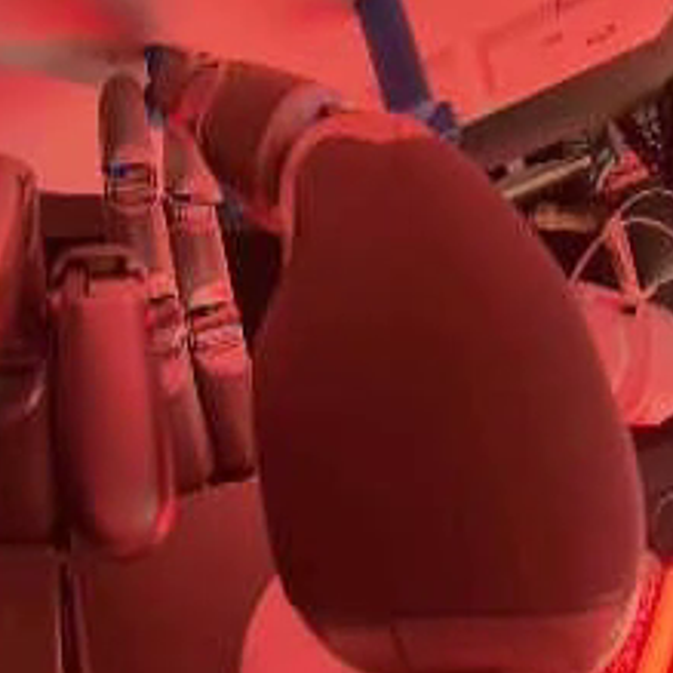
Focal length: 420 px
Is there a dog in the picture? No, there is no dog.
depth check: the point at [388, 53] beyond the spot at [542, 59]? nope
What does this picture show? A robot hand with jointed fingers and a large, smooth, rounded part is seen up close in red light, with cables and other clutter behind it.
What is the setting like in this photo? It looks like a cluttered indoor space bathed in red light.
